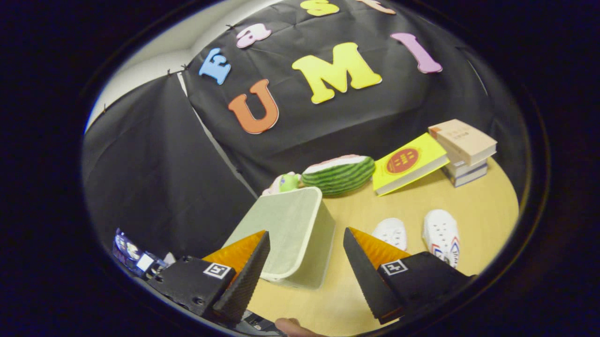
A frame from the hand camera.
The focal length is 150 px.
Operator: How long is the watermelon-shaped plush at its longest point? Give it in mm.
Robot: Roughly 272 millimetres.
Operator: What's the length of the vector from the watermelon-shaped plush at (338,174) to the yellow book at (419,157)? Give it in mm.
Robot: Roughly 296 millimetres.
